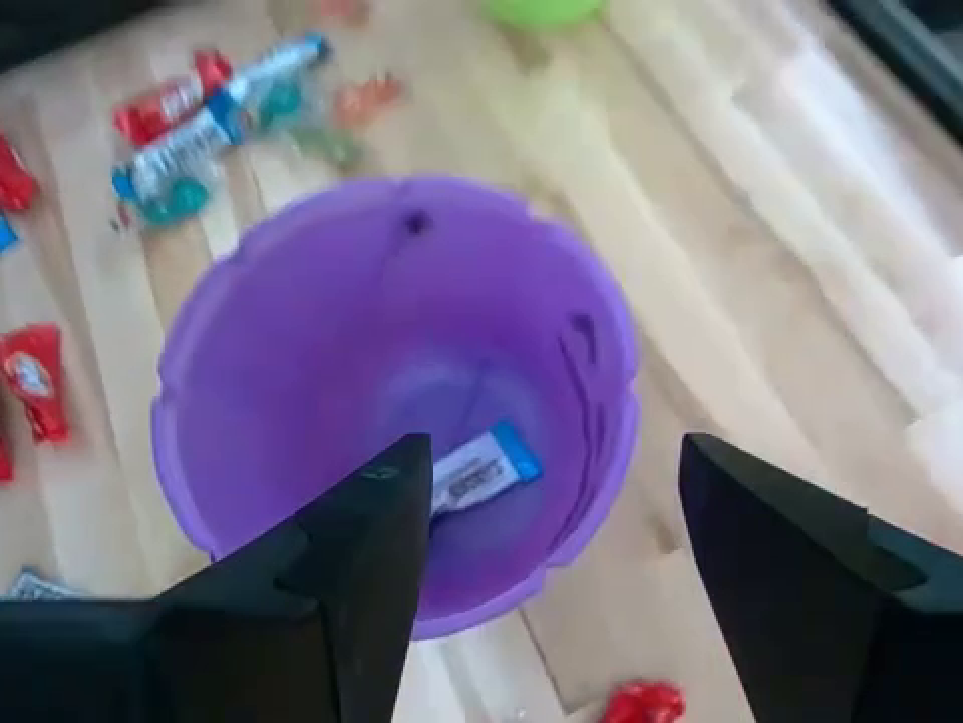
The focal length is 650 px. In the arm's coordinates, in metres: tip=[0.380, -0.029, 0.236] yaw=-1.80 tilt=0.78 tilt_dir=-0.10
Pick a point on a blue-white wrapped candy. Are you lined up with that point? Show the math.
Blue-white wrapped candy: at (478, 472)
Where the gripper would land if lowered straight down: (589, 550)
Error right in the image: about -0.056 m
Error up in the image: about 0.053 m
Image right, in the arm's axes = (cos(yaw), sin(yaw)) = (cos(-1.80), sin(-1.80)) = (-0.227, -0.974)
Image up, in the arm's axes = (-sin(yaw), cos(yaw)) = (0.974, -0.227)
Move = error right * image right + error up * image up = -0.056 * (-0.227, -0.974) + 0.053 * (0.974, -0.227) = (0.064, 0.043) m
Target = tip + move = (0.380, -0.029) + (0.064, 0.043) = (0.444, 0.014) m
Distance to move = sqrt(0.064^2 + 0.043^2) = 0.077 m
Lined up (within 0.02 m)? 0.077 >= 0.02, so no
